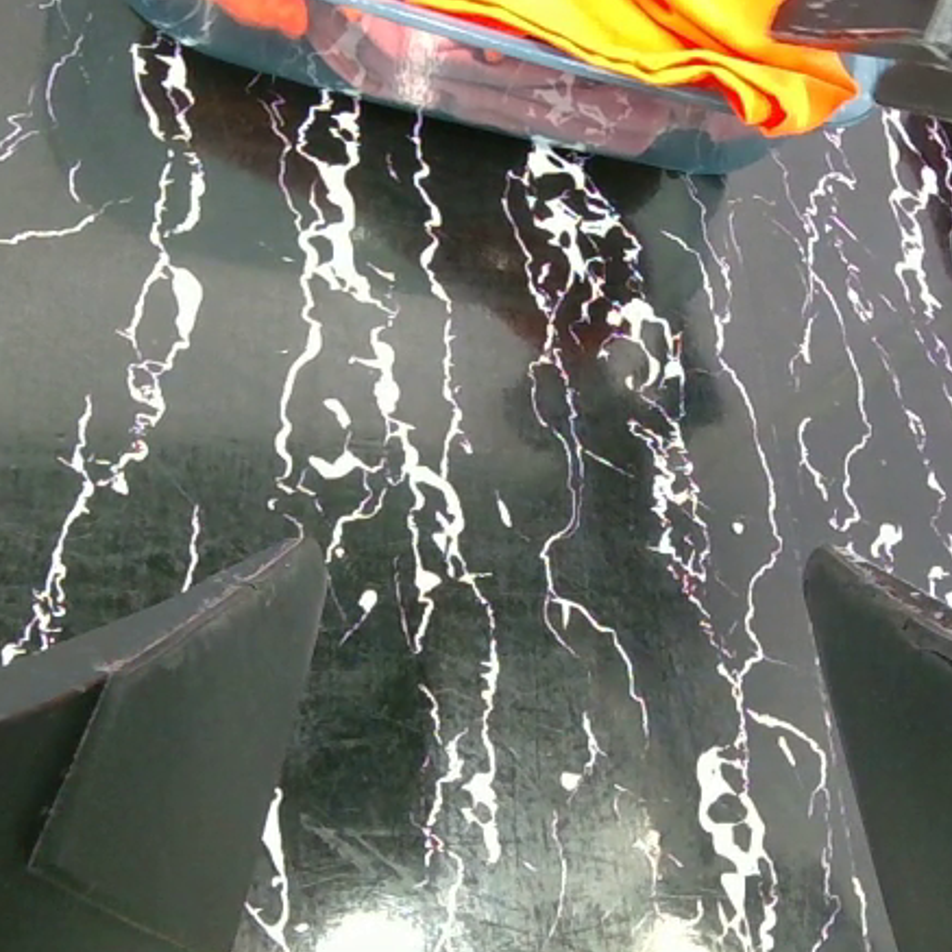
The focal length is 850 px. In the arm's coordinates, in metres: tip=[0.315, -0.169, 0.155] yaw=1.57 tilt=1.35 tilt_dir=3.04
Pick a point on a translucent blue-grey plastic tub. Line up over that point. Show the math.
Translucent blue-grey plastic tub: at (380, 49)
Where the gripper would land: (380, 709)
Offset right in the image ≈ -0.037 m
Offset up in the image ≈ 0.222 m
Image right, in the arm's axes = (cos(yaw), sin(yaw)) = (cos(1.57), sin(1.57)) = (0.001, 1.000)
Image up, in the arm's axes = (-sin(yaw), cos(yaw)) = (-1.000, 0.001)
Move = offset right × image right + offset up × image up = -0.037 × (0.001, 1.000) + 0.222 × (-1.000, 0.001) = (-0.222, -0.037) m
Target = tip + move = (0.315, -0.169) + (-0.222, -0.037) = (0.093, -0.206) m
Distance to move = √((-0.222)² + (-0.037)²) = 0.225 m
Lined up already (within 0.02 m)? 0.225 ≥ 0.02, so no
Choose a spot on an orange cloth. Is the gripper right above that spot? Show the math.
Orange cloth: at (661, 9)
Where the gripper would land: (380, 709)
Offset right in the image ≈ 0.062 m
Offset up in the image ≈ 0.257 m
Image right, in the arm's axes = (cos(yaw), sin(yaw)) = (cos(1.57), sin(1.57)) = (0.001, 1.000)
Image up, in the arm's axes = (-sin(yaw), cos(yaw)) = (-1.000, 0.001)
Move = offset right × image right + offset up × image up = 0.062 × (0.001, 1.000) + 0.257 × (-1.000, 0.001) = (-0.257, 0.062) m
Target = tip + move = (0.315, -0.169) + (-0.257, 0.062) = (0.058, -0.107) m
Distance to move = √((-0.257)² + 0.062²) = 0.264 m
Lined up (within 0.02 m)? 0.264 ≥ 0.02, so no
